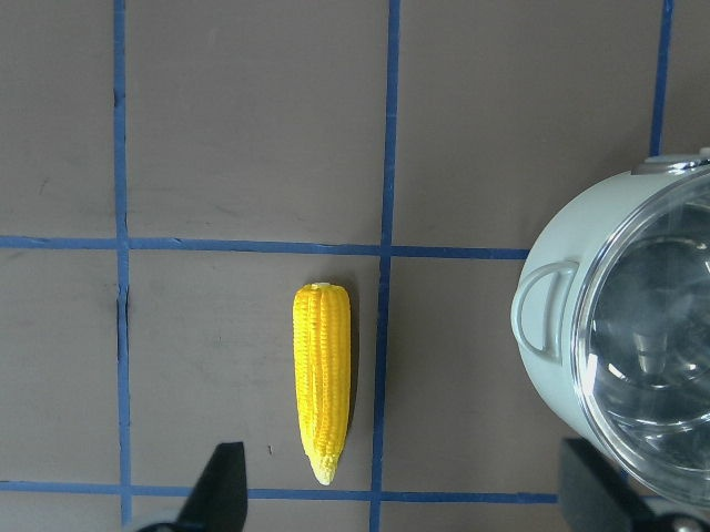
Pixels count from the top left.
(1) Which side of the corn are the gripper jaws on in the image, right or left?
Solution: Right
(2) If the lid at 641,313 had to go to where the corn at 322,304 is, what would the move be in the camera's left/right, up/down and forward/back directions?
Solution: Left: 27.0cm, up: 0.8cm and back: 0.5cm
